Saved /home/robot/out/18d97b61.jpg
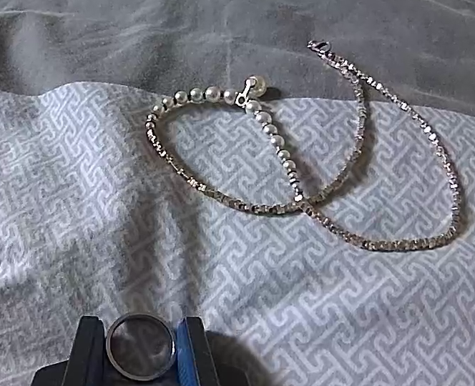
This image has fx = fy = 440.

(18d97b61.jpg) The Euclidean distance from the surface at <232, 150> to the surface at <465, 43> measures 147 millimetres.
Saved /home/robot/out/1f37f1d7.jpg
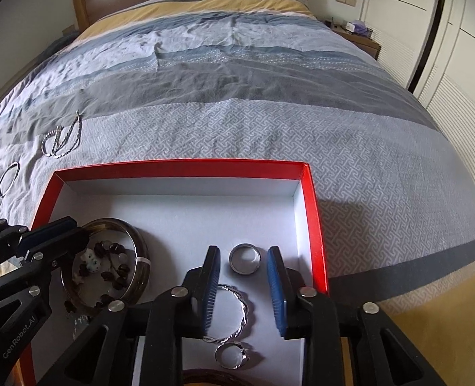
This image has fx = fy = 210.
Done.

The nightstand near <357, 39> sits 951 millimetres from the camera.
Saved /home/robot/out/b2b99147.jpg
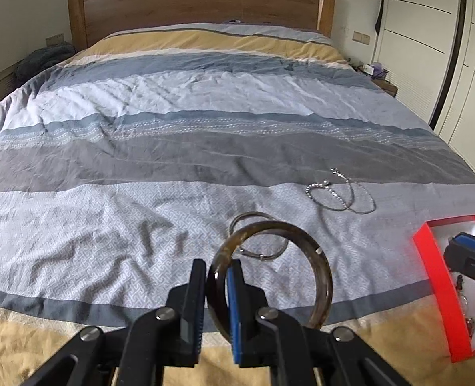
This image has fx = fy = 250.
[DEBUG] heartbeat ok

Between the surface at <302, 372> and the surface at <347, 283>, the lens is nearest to the surface at <302, 372>.
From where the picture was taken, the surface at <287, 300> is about 231 millimetres away.
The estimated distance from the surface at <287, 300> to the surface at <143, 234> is 175 millimetres.
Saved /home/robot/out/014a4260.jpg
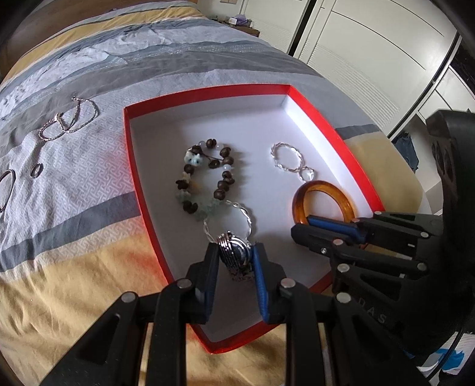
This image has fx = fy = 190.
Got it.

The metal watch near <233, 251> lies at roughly 116 millimetres from the camera.
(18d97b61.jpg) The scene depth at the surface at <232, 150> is 149 millimetres.
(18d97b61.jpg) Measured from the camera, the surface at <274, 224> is 131 millimetres away.
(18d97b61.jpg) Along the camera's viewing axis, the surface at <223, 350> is 108 millimetres out.
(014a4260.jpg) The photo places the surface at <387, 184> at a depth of 222 millimetres.
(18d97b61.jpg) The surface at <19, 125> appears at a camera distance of 158 millimetres.
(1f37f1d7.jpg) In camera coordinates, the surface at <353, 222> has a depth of 136 millimetres.
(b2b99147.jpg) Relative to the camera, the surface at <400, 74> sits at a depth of 1396 millimetres.
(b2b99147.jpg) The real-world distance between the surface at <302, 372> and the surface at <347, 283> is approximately 234 millimetres.
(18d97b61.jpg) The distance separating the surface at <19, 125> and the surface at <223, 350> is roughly 118 millimetres.
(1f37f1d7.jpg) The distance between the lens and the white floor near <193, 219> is 143 millimetres.
